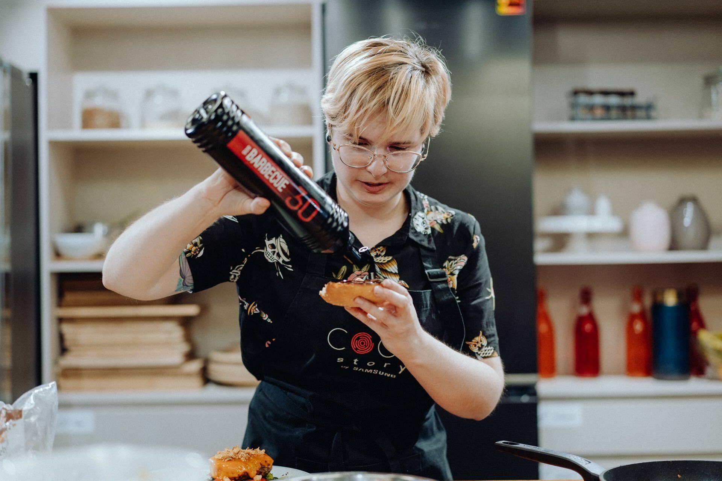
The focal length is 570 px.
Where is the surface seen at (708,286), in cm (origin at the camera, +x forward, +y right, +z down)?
(242, 148, 19)

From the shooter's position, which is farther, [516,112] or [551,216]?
[551,216]

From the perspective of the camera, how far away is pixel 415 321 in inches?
33.9

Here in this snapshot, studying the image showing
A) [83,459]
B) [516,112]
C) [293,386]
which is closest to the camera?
[83,459]

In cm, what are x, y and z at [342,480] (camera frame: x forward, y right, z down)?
(61, -2, 26)

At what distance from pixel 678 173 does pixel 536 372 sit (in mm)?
1148

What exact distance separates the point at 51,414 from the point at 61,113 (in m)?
1.82

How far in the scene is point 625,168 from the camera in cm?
242

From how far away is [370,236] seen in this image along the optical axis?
113 centimetres

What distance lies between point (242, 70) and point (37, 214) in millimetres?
990

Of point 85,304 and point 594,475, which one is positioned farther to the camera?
point 85,304

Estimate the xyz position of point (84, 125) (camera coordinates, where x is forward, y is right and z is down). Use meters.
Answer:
(2.18, -1.06, -0.44)

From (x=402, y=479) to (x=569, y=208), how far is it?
1862 mm

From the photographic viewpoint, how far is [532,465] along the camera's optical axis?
6.16ft

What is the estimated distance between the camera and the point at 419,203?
1.19m

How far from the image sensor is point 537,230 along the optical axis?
2.33 m

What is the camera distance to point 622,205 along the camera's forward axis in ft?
7.95

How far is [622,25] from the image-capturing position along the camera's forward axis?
2414mm

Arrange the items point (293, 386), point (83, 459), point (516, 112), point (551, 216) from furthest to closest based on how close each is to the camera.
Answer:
1. point (551, 216)
2. point (516, 112)
3. point (293, 386)
4. point (83, 459)

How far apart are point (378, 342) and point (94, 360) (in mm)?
1464

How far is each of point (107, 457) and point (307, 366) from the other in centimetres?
50

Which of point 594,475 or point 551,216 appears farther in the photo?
point 551,216

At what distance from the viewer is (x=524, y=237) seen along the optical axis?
1.96m
